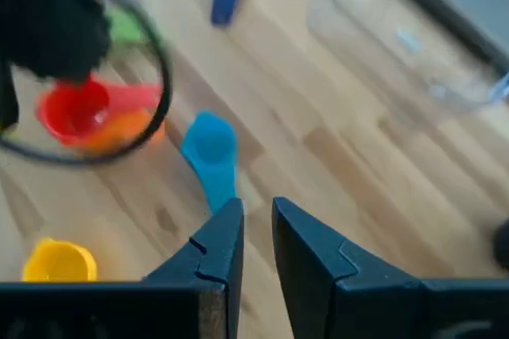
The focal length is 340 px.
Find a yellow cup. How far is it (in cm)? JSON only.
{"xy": [60, 263], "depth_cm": 38.5}
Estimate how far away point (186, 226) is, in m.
0.410
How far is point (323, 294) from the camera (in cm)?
6.5
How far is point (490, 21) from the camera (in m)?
0.454
